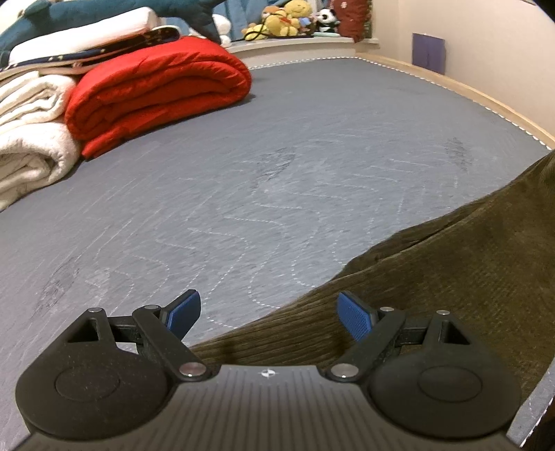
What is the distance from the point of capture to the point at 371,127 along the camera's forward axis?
530 millimetres

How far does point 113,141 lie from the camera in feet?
2.119

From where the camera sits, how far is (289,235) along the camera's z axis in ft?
1.075

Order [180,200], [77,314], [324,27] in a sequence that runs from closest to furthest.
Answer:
[77,314] → [180,200] → [324,27]

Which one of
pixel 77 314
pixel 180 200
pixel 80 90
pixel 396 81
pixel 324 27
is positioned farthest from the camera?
pixel 324 27

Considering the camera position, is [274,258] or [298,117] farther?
[298,117]

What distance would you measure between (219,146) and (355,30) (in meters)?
1.282

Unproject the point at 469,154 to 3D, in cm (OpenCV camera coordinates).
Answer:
(43.8, -17.0, 42.3)

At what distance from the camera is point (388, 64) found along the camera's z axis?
41.46 inches

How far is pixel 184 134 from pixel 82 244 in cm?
39.0

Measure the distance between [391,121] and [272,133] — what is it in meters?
0.297

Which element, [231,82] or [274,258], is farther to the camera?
[231,82]

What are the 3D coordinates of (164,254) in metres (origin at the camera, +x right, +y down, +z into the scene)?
(-0.143, 0.031, 0.329)

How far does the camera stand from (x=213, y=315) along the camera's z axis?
0.259 meters

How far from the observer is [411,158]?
0.425 meters

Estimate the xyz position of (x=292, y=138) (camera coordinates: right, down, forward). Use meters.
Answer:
(0.047, -0.195, 0.518)

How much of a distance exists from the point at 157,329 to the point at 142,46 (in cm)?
88.0

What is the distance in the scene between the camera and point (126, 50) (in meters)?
0.568

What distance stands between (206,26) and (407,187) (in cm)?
83.6

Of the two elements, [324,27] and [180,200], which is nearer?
[180,200]

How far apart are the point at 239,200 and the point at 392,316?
32.7 centimetres

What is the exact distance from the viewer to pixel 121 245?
35.2 centimetres

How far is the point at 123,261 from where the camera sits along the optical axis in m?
0.329
